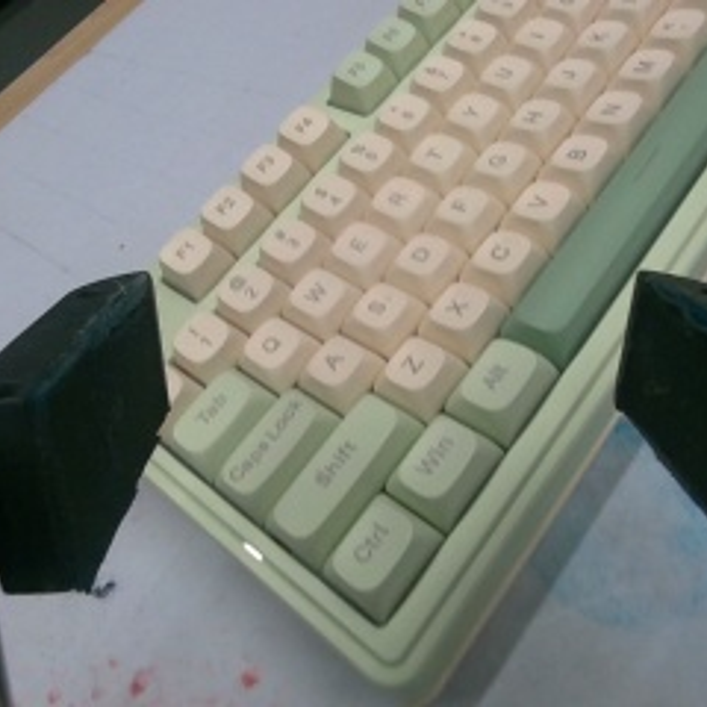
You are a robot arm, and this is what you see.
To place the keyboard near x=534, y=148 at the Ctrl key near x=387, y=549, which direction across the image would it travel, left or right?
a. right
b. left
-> b. left
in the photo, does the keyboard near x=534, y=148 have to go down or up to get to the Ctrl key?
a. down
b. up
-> a. down
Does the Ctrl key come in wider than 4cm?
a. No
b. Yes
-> a. No
